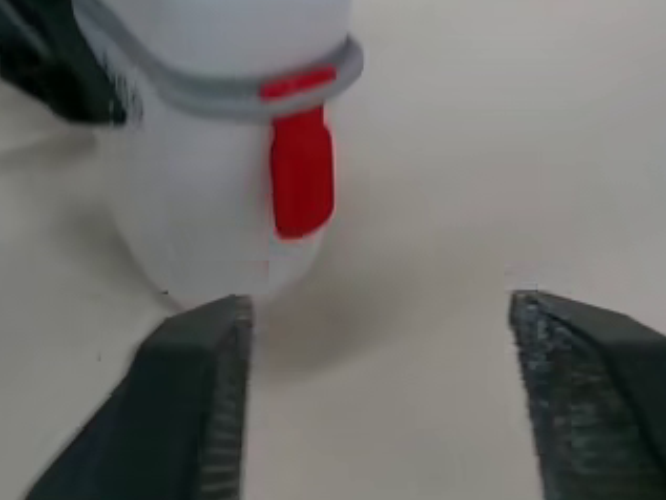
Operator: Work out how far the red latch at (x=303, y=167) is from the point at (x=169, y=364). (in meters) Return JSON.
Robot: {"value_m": 0.110}
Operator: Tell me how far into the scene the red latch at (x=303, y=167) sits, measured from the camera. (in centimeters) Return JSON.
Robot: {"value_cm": 18.0}
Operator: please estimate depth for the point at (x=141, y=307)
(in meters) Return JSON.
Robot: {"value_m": 0.217}
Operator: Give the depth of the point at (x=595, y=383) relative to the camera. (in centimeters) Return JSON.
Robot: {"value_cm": 7.6}
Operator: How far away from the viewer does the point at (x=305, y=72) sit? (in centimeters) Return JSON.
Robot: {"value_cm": 17.2}
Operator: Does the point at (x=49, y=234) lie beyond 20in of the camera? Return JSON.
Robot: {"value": false}
